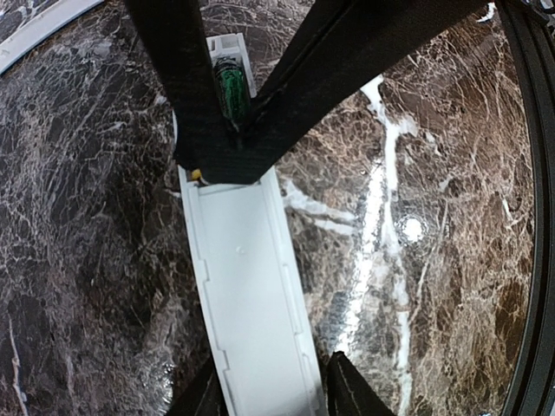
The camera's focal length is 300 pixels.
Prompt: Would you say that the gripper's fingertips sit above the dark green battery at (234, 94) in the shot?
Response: No.

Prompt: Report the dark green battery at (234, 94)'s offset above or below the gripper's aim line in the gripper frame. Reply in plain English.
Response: The gripper should go 0.084 meters up.

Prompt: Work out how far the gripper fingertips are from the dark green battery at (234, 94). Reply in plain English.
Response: 0.092 meters in a straight line.

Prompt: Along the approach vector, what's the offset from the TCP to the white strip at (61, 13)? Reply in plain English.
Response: About 0.092 meters, forward only.

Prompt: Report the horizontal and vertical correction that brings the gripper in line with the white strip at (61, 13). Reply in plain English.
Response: 0.127 meters left and 0.145 meters up, roughly.

